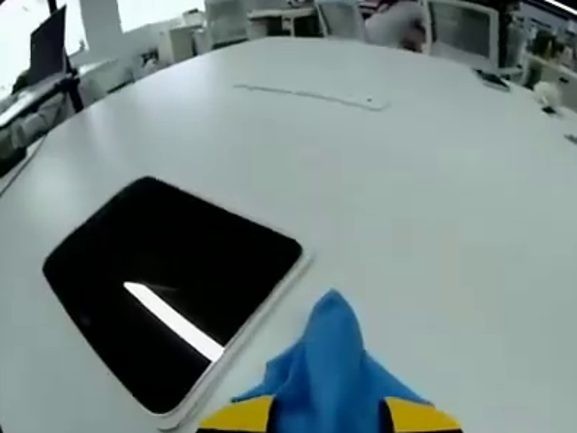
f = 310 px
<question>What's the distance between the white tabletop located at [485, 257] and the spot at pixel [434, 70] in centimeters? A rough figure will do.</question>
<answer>65</answer>
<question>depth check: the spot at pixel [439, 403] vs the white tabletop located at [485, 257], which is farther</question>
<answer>white tabletop located at [485, 257]</answer>
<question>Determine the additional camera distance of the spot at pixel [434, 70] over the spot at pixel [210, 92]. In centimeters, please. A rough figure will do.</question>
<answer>11</answer>
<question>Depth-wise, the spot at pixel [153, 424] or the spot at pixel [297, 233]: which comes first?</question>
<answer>spot at pixel [153, 424]</answer>
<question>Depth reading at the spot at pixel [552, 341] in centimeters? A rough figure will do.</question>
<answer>15</answer>
